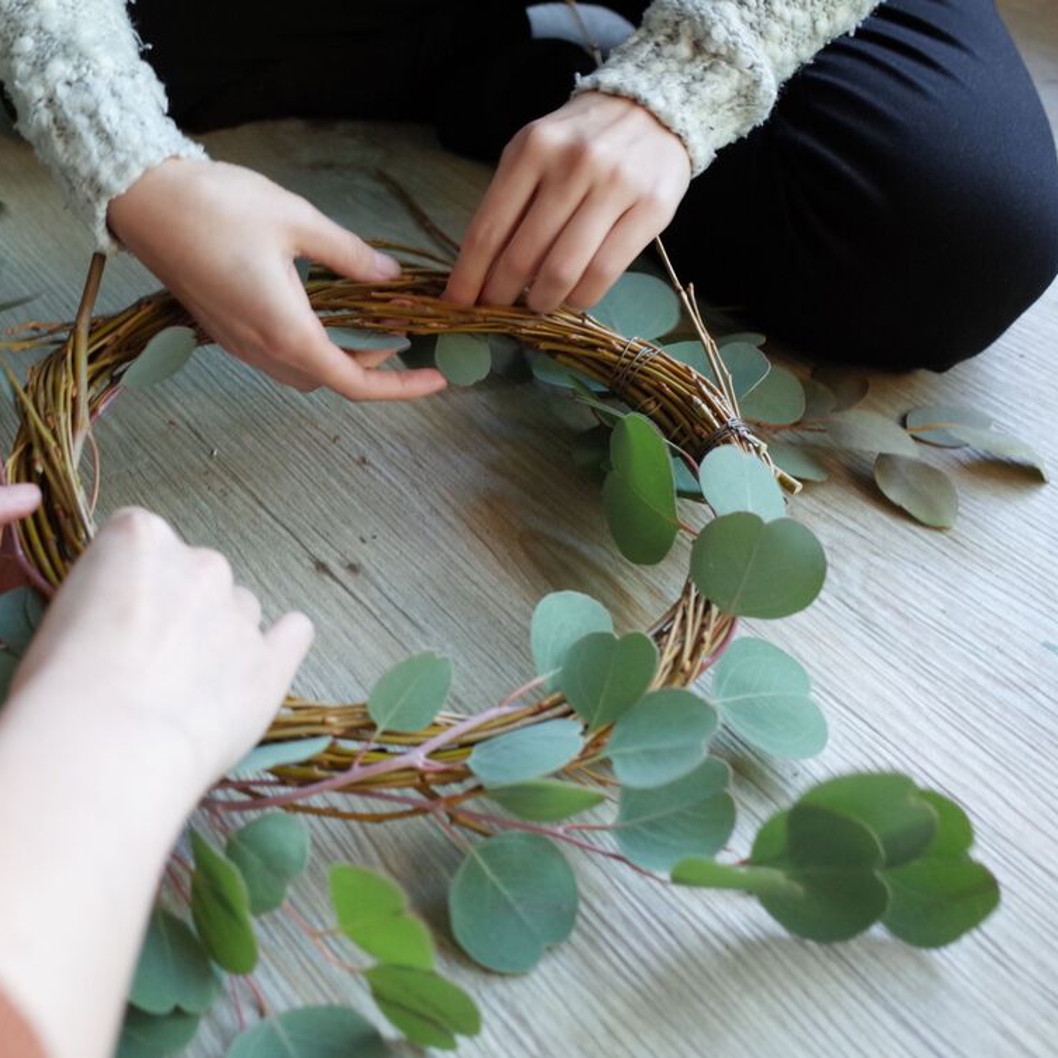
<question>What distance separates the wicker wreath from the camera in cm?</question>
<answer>61.8 cm.</answer>
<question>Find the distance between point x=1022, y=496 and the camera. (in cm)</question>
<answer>65.4 cm.</answer>
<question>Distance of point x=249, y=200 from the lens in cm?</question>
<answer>56.8 cm.</answer>
